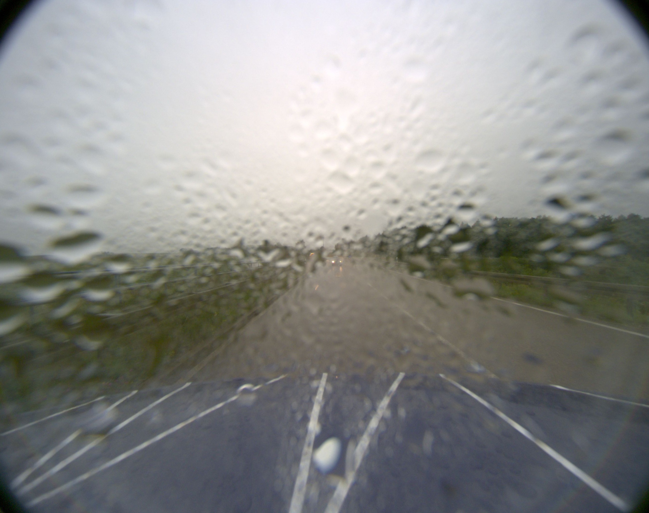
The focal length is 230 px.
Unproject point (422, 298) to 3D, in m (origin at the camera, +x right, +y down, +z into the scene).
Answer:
(3.69, 1.49, 8.71)

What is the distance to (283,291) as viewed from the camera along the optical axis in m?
10.2

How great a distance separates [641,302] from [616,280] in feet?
31.6

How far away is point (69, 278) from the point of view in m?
5.78

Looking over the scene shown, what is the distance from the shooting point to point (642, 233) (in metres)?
74.4

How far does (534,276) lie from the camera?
13.5 meters

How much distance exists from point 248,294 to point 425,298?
6653 millimetres

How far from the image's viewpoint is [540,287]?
7.05m

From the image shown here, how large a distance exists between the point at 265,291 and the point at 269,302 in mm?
668

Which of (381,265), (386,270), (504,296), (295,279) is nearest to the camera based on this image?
(504,296)

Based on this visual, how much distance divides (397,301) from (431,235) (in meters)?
25.2

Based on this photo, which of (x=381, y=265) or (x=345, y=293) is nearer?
(x=345, y=293)

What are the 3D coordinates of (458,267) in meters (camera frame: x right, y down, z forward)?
(10.70, 0.67, 18.35)

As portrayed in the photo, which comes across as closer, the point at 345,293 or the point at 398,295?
the point at 398,295

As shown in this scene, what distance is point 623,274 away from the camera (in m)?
9.82

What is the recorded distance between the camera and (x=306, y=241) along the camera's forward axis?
73982 mm

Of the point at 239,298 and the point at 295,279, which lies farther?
the point at 295,279

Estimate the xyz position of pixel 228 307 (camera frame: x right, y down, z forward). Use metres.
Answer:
(-2.87, 1.43, 6.70)

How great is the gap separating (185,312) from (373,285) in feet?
31.3

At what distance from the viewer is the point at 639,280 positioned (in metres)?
9.89

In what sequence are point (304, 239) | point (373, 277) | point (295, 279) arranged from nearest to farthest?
point (295, 279) < point (373, 277) < point (304, 239)

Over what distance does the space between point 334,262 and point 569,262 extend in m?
73.2

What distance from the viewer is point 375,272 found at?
23148mm
